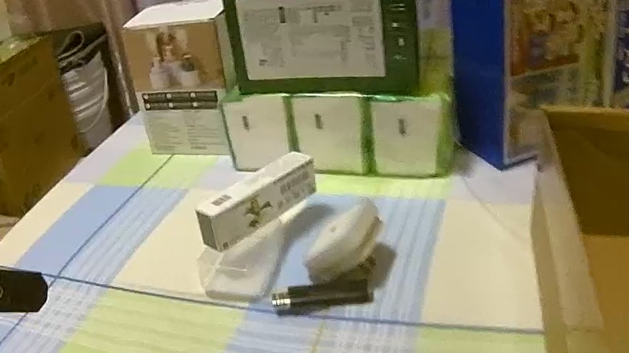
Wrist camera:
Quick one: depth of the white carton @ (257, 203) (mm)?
I'd estimate 476mm.
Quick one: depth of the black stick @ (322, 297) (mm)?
I'd estimate 438mm.
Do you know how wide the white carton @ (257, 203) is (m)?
Just about 0.044m.
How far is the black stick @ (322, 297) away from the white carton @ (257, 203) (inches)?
Close to 4.1in.
